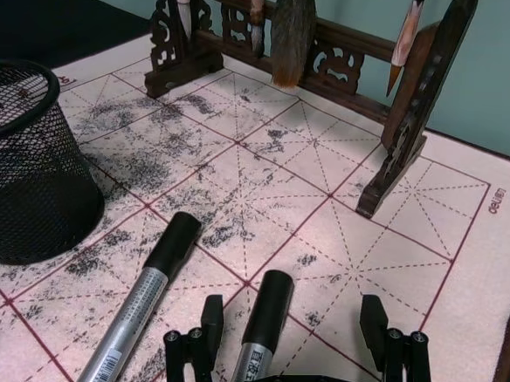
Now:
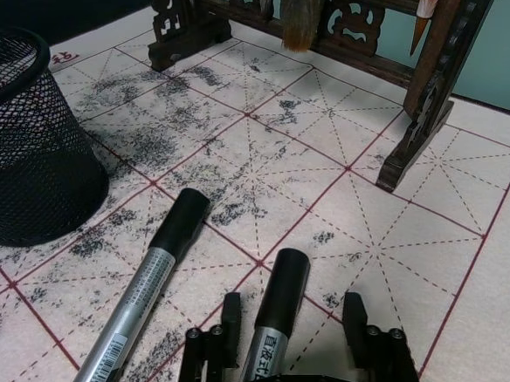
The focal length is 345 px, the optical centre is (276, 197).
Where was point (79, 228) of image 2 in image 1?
[75, 248]
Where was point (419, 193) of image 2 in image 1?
[395, 220]
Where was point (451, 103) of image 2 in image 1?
[425, 137]
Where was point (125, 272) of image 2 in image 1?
[119, 290]
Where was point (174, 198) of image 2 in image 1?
[167, 220]
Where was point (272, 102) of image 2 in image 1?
[261, 131]
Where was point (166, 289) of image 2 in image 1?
[158, 307]
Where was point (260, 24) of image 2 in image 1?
[252, 60]
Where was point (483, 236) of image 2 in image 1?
[451, 261]
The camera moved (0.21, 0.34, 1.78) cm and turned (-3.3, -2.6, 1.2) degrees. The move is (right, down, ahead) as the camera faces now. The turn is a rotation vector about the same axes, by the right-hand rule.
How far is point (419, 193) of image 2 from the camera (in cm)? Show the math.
In image 1: (395, 220)
Lens distortion: small
Corrected for the turn = (395, 220) rotated by (3.3, 2.6, -1.2) degrees = (413, 198)
Disparity in x = 413 - 419 = -6 px, too small to triangulate
Estimated depth ≈ 23.5 cm
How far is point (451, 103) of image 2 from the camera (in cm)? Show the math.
In image 1: (425, 137)
Lens distortion: small
Corrected for the turn = (425, 137) rotated by (3.3, 2.6, -1.2) degrees = (444, 111)
Disparity in y = 111 - 103 = 8 px, too small to triangulate
Estimated depth ≈ 27.1 cm
